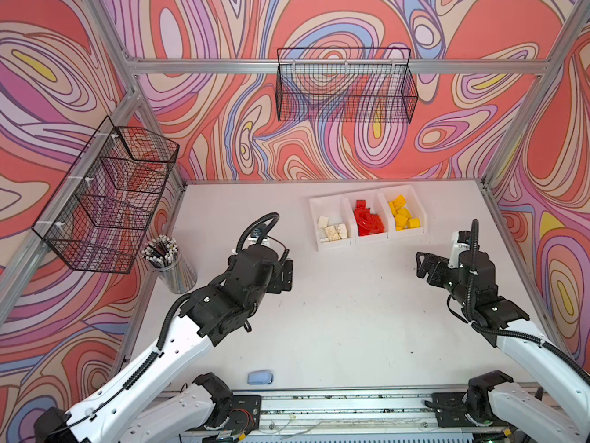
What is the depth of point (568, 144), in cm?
87.7
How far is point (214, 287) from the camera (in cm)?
53.0
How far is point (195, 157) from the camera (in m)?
1.197
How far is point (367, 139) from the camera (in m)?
1.161
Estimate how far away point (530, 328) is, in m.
0.554
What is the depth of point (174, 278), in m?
0.890
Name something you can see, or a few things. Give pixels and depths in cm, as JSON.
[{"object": "white lego brick held", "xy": [331, 232], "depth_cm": 106.8}, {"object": "blue eraser block", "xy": [254, 377], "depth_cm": 78.3}, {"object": "metal cup of pens", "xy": [162, 253], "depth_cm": 85.4}]
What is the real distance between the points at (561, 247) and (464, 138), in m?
0.475
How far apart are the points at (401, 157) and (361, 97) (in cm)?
29.1
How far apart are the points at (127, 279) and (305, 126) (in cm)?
72.3
